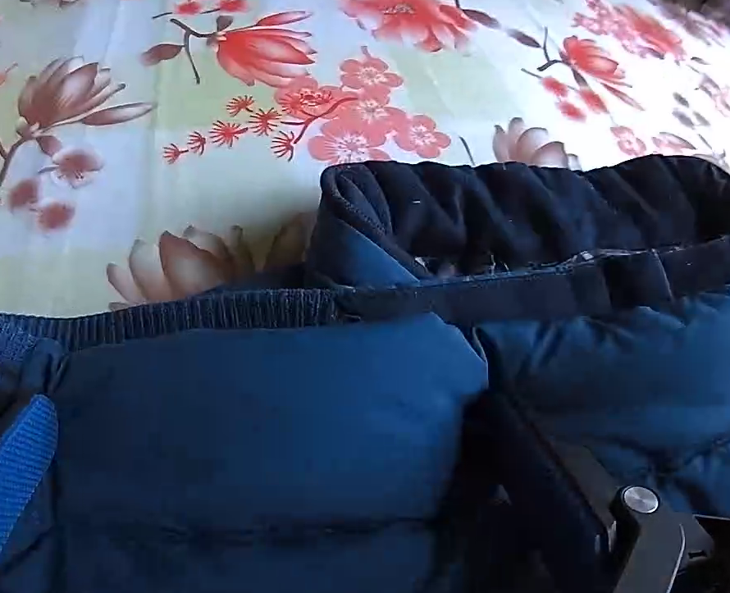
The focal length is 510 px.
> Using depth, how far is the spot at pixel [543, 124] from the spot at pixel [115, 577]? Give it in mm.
~249 mm
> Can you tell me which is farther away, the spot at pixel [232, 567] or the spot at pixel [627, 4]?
The spot at pixel [627, 4] is further away.
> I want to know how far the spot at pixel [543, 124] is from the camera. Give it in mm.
About 232 mm.
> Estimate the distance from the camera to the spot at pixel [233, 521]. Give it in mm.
About 94 mm from the camera.
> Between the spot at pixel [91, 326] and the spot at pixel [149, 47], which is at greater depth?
I think the spot at pixel [149, 47].
